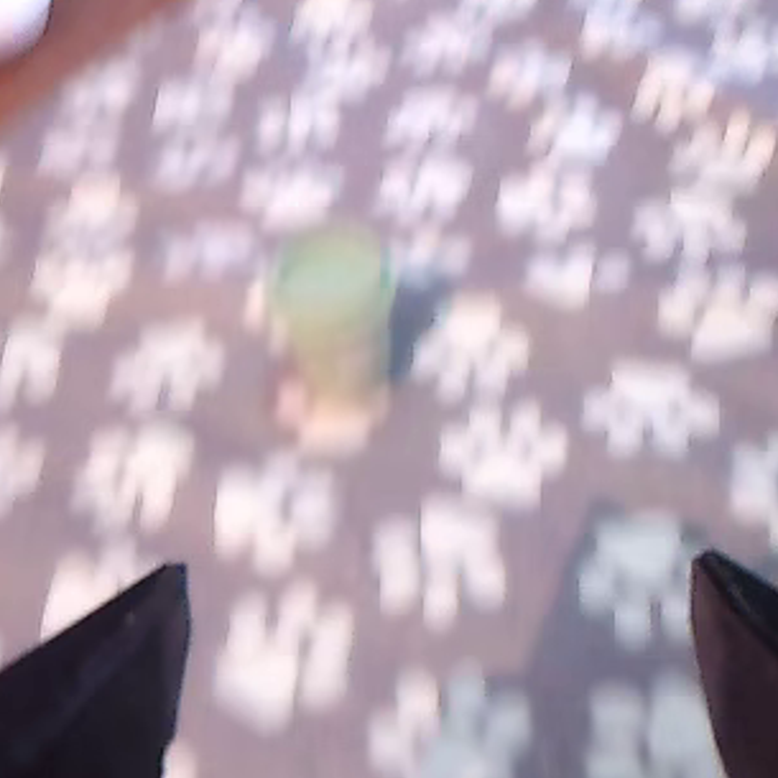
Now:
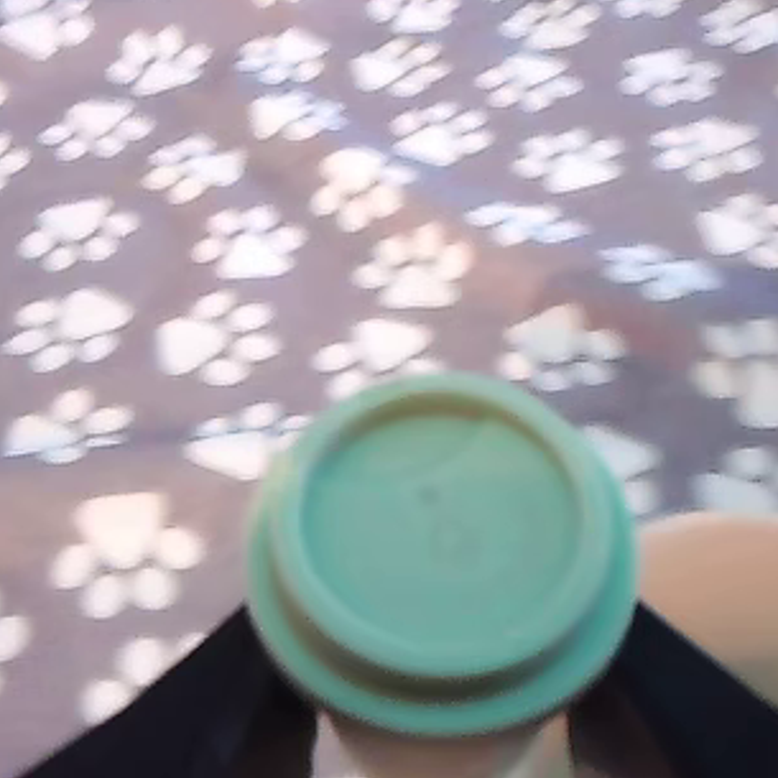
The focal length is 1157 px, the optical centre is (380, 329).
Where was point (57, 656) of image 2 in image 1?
[415, 411]
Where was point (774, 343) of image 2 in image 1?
out of view
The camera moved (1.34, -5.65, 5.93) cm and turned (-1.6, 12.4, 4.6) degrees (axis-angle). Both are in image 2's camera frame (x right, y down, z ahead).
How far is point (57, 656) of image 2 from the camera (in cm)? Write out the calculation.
Match in image 1: (415, 411)
Lens distortion: small
Corrected for the turn = (415, 411) rotated by (1.6, -12.4, -4.6) degrees = (168, 387)
Parallax in y = 387 - 656 = -269 px
Pixels from centre = 387 - 329 = 58 px
Depth = (focal length * move down - pixels from centre * move ahead) / parallax = (1157 * (-5.65) - 58 * 5.93) / (-269) = (-6537.05 - 343.94) / (-269) = -6880.99 / (-269) = 25.6 cm
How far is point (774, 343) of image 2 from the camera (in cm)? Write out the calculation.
Match in image 1: out of view, so can't triangulate
Depth by eye ≈ 30.8 cm
